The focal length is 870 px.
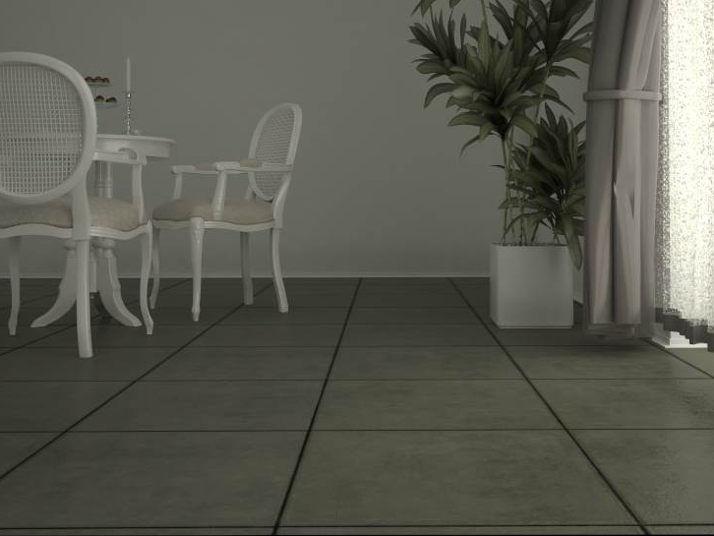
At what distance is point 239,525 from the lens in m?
1.53

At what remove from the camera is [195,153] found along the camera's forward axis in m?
6.26

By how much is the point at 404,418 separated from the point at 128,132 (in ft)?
7.08

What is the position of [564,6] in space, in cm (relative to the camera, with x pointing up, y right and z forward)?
(103, 82, 332)

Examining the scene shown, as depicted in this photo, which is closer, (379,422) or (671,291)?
(379,422)

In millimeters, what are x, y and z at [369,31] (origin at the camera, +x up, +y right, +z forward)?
(1702, 86, 6151)

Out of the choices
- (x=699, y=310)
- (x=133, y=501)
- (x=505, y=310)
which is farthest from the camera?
(x=505, y=310)

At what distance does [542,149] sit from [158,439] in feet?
7.27

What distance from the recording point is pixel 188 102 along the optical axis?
246 inches

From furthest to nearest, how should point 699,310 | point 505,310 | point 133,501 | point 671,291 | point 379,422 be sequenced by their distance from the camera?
point 505,310, point 671,291, point 699,310, point 379,422, point 133,501

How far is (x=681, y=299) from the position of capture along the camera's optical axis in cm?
290

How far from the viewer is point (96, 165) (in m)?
4.04

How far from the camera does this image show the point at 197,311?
158 inches

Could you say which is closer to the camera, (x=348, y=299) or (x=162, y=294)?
(x=348, y=299)

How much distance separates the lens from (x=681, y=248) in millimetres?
2884

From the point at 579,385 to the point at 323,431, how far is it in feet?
2.91

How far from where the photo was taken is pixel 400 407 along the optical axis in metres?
2.35

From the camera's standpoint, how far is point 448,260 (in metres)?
6.26

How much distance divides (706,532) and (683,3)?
6.21 feet

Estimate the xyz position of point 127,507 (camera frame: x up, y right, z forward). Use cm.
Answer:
(-43, -41, 163)

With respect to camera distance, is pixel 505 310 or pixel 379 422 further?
pixel 505 310

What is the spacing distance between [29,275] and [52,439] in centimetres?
459

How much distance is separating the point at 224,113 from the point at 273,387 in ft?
13.0
